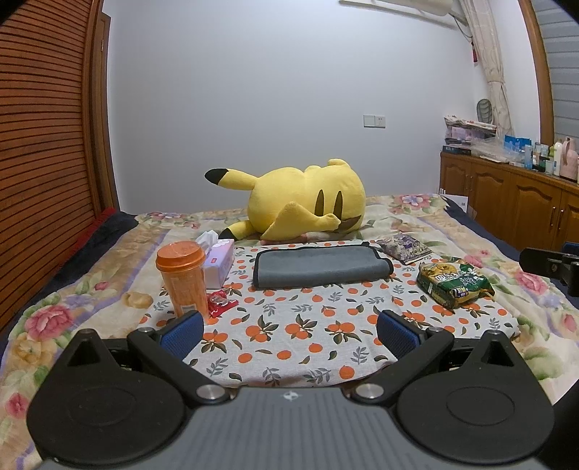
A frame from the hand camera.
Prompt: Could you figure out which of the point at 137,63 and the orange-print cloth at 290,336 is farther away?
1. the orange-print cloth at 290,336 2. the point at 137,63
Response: 2. the point at 137,63

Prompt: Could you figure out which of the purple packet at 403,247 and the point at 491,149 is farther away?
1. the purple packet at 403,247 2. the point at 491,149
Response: 2. the point at 491,149

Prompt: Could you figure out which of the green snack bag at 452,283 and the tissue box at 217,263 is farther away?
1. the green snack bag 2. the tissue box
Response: 2. the tissue box

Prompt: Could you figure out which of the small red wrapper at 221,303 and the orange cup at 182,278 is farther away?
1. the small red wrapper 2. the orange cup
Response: 1. the small red wrapper

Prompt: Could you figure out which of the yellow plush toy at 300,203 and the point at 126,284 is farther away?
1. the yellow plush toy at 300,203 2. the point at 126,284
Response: 1. the yellow plush toy at 300,203

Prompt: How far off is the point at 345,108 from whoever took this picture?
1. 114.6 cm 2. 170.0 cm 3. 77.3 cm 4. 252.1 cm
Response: 2. 170.0 cm

